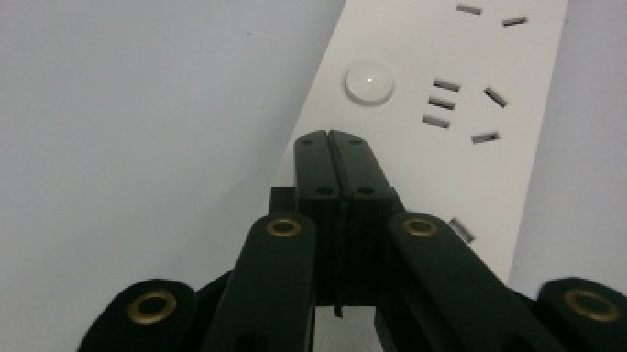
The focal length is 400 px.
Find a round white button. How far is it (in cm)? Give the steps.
Location: (367, 79)
Edge pixels: (345, 84), (393, 84)
Span in pixels = 393 - 345 = 48 px
True span ≈ 1.5 cm
Distance = focal length * true span / span in pixels = 400 * 1.5 / 48 = 12.5 cm
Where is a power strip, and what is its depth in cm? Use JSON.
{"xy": [431, 83], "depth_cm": 12.4}
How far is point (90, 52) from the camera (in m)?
0.180
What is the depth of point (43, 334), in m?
0.141
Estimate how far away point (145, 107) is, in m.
0.168
